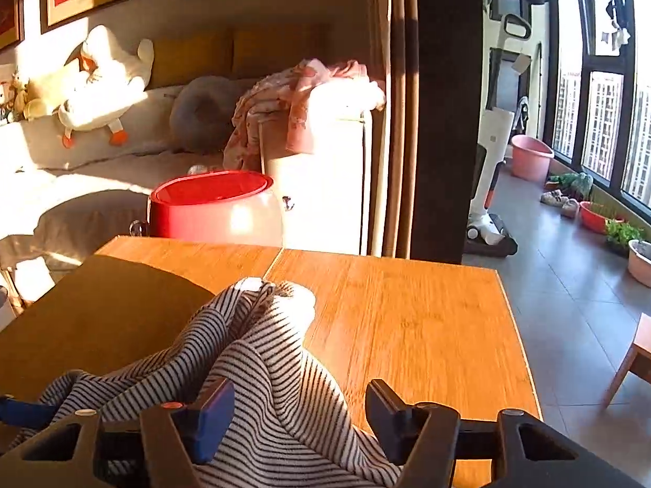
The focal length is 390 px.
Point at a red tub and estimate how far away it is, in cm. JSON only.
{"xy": [219, 205], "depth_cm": 58.5}
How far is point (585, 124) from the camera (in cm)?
240.1
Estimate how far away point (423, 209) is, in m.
1.320
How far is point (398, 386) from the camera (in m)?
0.295
